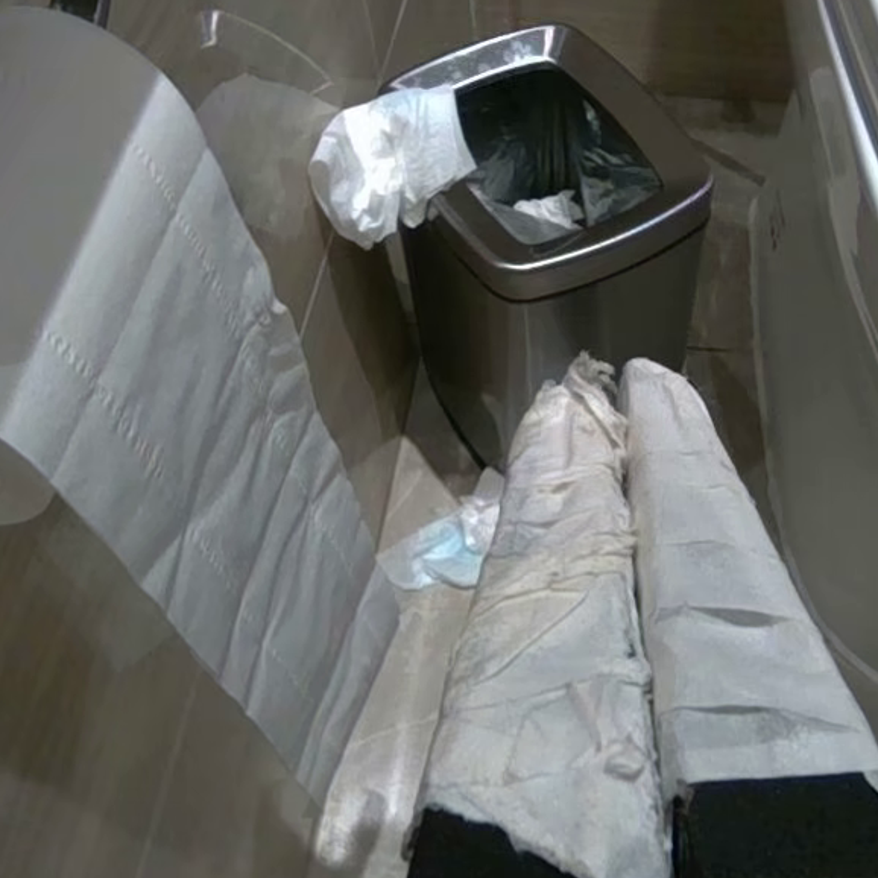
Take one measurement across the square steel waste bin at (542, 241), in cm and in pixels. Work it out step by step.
Physical span ≈ 21.6 cm
Endpoints: (407, 268), (708, 210)
Span in the image = √((708 − 407)² + (268 − 210)²) = 307 px
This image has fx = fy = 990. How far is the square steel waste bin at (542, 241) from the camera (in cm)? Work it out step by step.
Depth = focal length × physical span ÷ span in the image = 990 × 21.6 ÷ 307 = 69.7 cm
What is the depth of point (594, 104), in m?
0.703
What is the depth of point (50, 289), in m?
0.189
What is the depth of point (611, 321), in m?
0.681
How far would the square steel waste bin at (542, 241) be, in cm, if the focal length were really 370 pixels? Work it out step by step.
Depth = focal length × physical span ÷ span in the image = 370 × 21.6 ÷ 307 = 26.0 cm
